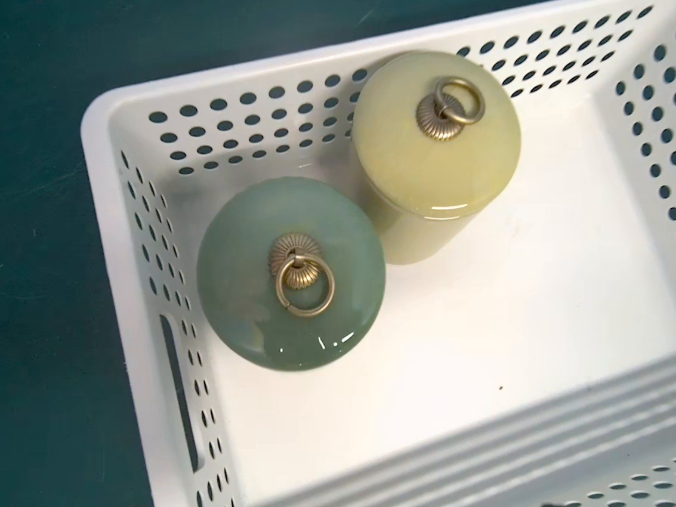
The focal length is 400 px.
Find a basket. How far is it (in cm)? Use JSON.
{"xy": [633, 356], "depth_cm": 26.2}
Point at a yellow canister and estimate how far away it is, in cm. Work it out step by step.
Position in the image: (434, 120)
Endpoints: (361, 165), (520, 142)
Span in the image = √((520 - 361)² + (165 - 142)²) = 161 px
True span ≈ 7.3 cm
Distance = focal length · true span / span in the image = 400 · 7.3 / 161 = 18.1 cm
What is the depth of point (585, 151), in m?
0.284
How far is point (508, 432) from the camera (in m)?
0.245
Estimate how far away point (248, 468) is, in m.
0.227
